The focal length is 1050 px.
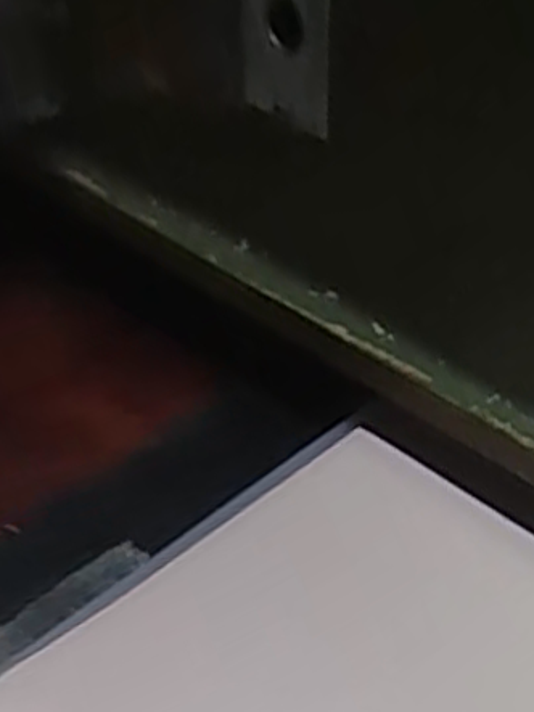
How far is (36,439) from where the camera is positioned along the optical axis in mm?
675

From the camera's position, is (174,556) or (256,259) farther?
(256,259)

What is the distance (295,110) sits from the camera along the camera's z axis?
57.8cm

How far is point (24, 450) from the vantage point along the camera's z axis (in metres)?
0.67

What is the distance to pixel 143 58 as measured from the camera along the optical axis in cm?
69.7

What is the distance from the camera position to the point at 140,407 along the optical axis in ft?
2.25

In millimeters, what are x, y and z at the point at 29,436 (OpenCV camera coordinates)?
(-147, 53, 677)

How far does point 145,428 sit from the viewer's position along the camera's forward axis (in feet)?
2.22

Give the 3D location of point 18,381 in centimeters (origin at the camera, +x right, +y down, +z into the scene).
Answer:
(-16.0, 2.0, 71.2)

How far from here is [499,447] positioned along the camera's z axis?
20.62 inches

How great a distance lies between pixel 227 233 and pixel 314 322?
86 millimetres

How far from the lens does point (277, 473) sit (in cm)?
59.9

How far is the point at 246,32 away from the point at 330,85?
6.3cm

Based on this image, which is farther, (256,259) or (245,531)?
(256,259)

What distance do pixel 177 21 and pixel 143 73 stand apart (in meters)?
0.06

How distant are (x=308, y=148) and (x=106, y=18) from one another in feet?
0.56

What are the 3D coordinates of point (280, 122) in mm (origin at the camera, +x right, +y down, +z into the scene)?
(9, -119, 580)

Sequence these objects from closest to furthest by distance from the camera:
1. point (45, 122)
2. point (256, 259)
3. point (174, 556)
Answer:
point (174, 556), point (256, 259), point (45, 122)

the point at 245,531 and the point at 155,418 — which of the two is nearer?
the point at 245,531

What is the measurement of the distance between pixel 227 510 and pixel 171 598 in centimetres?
6.8

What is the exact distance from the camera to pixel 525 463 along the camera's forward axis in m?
0.52

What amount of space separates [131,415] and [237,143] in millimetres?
184

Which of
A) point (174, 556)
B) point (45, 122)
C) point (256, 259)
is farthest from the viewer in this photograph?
point (45, 122)
